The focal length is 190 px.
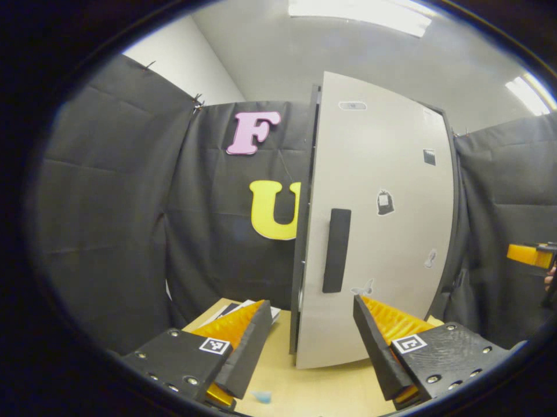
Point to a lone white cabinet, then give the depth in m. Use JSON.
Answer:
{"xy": [381, 219], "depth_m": 0.316}

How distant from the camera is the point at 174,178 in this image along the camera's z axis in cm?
99.0

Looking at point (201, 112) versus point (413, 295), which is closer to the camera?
point (413, 295)

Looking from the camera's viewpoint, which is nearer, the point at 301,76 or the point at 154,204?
the point at 154,204

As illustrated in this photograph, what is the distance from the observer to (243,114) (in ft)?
3.33

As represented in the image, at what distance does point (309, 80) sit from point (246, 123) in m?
1.79

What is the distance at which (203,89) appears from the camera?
152.0 cm

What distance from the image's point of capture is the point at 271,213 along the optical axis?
3.037 ft

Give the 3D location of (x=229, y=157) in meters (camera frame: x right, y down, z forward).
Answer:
(-0.287, -0.323, 0.996)

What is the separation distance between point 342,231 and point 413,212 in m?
0.17

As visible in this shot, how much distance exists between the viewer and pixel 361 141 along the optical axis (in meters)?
0.32

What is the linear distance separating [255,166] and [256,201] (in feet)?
0.72

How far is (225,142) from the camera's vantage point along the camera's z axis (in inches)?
39.75

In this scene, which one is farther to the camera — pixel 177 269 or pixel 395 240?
pixel 177 269

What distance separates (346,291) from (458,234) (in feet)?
2.96

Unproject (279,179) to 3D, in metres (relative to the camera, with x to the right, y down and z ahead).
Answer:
(0.005, -0.173, 0.957)

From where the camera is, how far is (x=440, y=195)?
306 mm

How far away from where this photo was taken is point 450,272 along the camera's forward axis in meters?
0.64
